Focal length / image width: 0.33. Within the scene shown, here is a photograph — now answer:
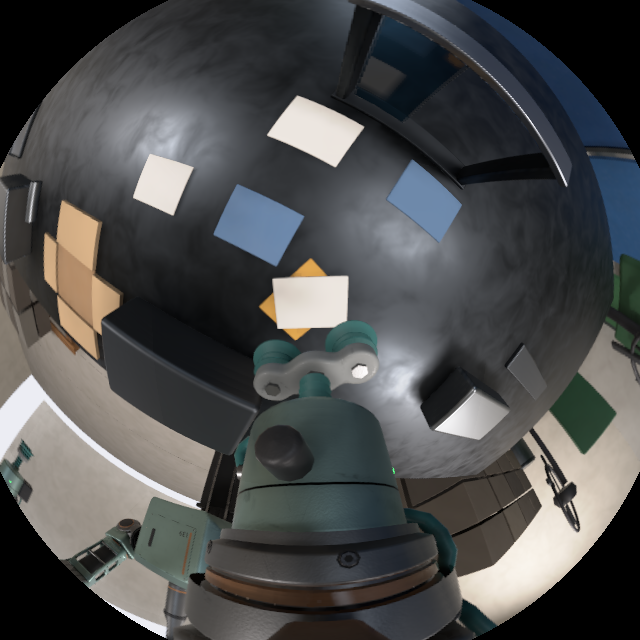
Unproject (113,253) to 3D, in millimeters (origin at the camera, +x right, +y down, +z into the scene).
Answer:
(-293, -94, 191)

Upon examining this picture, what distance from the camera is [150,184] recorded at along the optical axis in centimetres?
15.9

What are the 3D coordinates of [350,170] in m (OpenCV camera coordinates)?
(0.030, -0.149, 0.176)

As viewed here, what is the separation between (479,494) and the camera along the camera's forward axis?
2.404ft

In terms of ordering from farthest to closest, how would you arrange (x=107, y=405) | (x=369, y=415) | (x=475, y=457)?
(x=107, y=405)
(x=475, y=457)
(x=369, y=415)

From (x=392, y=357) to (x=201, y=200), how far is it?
0.303 metres

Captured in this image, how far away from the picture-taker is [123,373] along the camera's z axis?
0.181 meters

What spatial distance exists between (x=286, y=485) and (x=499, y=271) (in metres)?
0.337

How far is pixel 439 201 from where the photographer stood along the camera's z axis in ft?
0.606

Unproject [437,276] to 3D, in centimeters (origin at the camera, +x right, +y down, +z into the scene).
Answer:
(14.1, -5.2, 22.6)

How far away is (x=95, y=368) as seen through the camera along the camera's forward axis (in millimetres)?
1355

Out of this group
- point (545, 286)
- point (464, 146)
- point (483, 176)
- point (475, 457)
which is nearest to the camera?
point (483, 176)

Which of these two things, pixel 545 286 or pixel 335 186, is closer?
pixel 335 186

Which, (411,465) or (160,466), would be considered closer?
(411,465)

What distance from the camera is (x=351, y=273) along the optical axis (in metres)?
0.223

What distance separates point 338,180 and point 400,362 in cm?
23.9

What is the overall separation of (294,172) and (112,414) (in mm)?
3502

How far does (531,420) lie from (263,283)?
99.0 centimetres

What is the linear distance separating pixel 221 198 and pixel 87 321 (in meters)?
0.361

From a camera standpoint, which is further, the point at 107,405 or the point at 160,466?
the point at 160,466

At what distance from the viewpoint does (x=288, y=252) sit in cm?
21.2

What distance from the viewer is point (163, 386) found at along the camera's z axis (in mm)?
187

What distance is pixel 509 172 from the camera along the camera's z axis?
0.095 meters
